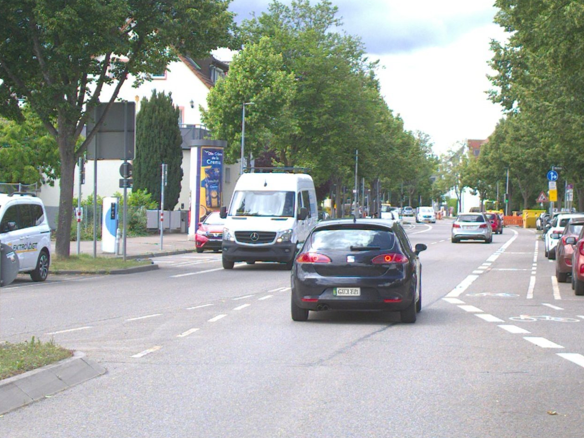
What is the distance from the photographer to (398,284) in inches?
833

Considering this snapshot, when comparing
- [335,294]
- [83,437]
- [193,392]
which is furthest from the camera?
[335,294]

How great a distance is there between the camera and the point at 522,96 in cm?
5295

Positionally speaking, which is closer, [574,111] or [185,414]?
[185,414]

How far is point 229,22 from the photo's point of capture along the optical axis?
1469 inches

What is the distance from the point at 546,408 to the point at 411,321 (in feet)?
29.8

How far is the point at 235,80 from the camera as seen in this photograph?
7502cm

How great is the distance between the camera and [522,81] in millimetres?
52909

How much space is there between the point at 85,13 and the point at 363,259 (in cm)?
1664

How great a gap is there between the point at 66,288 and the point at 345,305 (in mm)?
10125

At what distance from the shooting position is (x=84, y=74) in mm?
38710

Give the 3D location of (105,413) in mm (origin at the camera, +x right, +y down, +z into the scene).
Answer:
(-1383, 1433, 11850)

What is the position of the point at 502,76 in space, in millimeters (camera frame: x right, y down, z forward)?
(6917, -4671, 52897)

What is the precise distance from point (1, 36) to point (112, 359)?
23128 millimetres

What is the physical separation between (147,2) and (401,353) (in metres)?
23.1

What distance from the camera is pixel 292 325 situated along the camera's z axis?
2148 cm

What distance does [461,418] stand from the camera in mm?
11762

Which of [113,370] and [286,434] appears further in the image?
[113,370]

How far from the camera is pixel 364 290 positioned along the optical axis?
829 inches

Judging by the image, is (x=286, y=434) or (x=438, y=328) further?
(x=438, y=328)

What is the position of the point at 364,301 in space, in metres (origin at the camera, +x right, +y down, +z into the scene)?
(0.94, 1.08, 21.06)

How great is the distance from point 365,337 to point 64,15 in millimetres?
18650

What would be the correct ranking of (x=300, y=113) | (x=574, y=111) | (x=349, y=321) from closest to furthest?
(x=349, y=321) < (x=574, y=111) < (x=300, y=113)
